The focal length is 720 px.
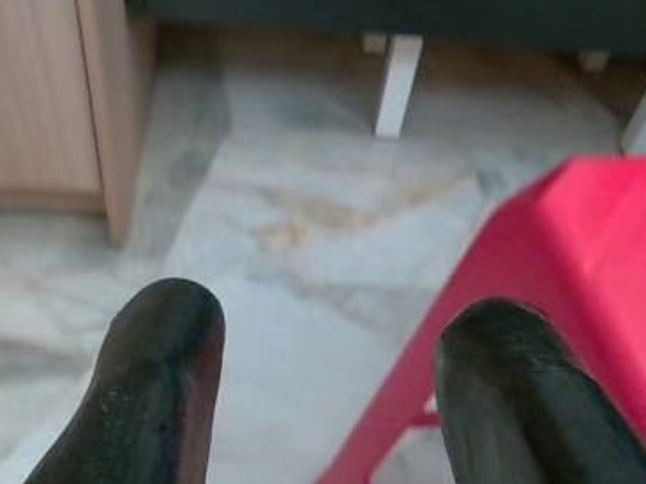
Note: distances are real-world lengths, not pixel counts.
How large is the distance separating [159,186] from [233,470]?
1.413 ft

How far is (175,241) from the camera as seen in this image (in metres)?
0.900

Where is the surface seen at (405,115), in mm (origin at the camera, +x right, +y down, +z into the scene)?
(125, -197, 1156)

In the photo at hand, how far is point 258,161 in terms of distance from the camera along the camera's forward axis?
1030mm

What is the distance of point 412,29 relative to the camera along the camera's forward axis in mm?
893

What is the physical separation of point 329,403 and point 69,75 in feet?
1.416

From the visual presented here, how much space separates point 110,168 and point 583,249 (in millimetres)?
588

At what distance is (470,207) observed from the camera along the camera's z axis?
1.024 m

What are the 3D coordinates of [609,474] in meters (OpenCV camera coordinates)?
(0.026, 0.021, 0.064)

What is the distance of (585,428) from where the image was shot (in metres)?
0.068

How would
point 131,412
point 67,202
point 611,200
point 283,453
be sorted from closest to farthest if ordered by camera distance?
point 131,412 → point 611,200 → point 283,453 → point 67,202

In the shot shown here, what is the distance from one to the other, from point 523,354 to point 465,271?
13.42 inches

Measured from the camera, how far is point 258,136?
3.507ft

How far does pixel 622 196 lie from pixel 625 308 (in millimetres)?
77

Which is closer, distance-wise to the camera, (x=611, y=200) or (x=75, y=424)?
(x=75, y=424)

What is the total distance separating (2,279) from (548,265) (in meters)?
0.682

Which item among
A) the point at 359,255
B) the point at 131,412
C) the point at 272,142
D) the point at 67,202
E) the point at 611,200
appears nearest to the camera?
the point at 131,412

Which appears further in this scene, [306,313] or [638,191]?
[306,313]

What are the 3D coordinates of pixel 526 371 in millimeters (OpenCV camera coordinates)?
(22, 14, 78)

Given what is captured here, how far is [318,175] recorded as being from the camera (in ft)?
3.367

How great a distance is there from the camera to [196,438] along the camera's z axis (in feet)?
0.247

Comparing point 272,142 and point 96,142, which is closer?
point 96,142

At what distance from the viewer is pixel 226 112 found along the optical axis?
1.103 m
